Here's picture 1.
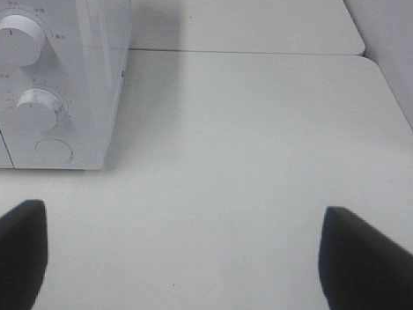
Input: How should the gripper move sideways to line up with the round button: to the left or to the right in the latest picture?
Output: left
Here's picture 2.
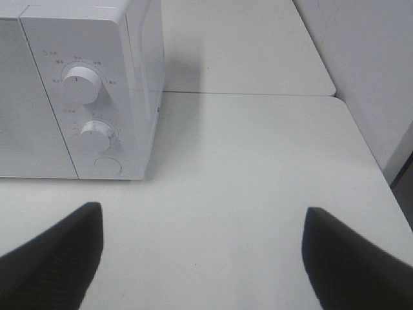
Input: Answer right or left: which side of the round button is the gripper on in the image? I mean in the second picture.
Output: right
